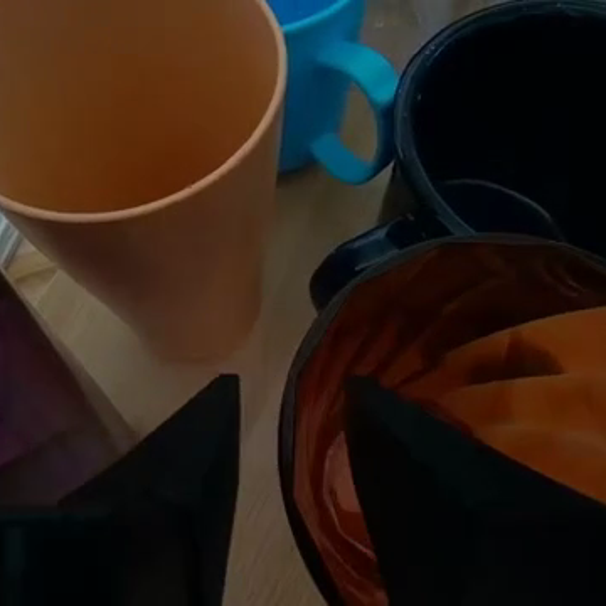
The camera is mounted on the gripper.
If a vertical line swept across the image from left to right, which would it hit last: the blue mug near x=322, y=76 or the dark bluish cup near x=583, y=137?

the dark bluish cup

If you stood in front of the camera facing into its lens, which hand would be on the side of the small orange cup near x=111, y=152: right or left?

right

Suppose the frame gets spun around a half turn. Would the small orange cup near x=111, y=152 then be to the right or left of the blue mug near x=322, y=76?

right

Seen from the wrist camera, if the dark bluish cup near x=583, y=137 were carried over to a box held by the gripper, which way would the dark bluish cup near x=583, y=137 move, right or left?

left

